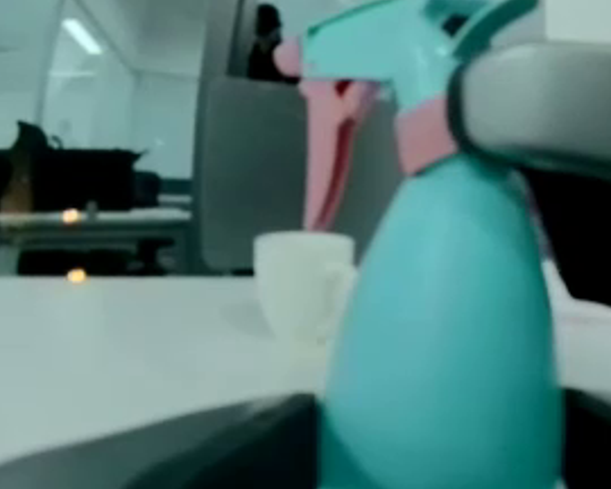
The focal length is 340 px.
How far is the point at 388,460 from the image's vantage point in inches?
2.61

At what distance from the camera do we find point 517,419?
57 mm

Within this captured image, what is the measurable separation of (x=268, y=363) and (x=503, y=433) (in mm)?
205

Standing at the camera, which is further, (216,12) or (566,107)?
(216,12)

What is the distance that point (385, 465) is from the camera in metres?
0.07

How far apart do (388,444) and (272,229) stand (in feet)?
1.31

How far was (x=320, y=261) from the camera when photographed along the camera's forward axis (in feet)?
0.82

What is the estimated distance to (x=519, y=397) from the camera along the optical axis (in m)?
0.06

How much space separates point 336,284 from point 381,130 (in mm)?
279

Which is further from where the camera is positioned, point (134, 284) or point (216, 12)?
point (216, 12)

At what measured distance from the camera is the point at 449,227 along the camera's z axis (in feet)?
0.23

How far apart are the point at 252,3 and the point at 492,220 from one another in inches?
37.34

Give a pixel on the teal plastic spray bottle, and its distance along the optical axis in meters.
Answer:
(446, 327), 0.064 meters

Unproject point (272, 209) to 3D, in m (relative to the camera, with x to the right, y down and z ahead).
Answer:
(-0.042, -0.044, 0.451)

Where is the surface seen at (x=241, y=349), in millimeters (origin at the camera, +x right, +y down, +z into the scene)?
(-51, 79, 269)

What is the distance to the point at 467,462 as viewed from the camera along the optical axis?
0.190 feet

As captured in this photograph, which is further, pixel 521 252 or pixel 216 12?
pixel 216 12

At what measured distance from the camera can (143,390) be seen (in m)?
0.21
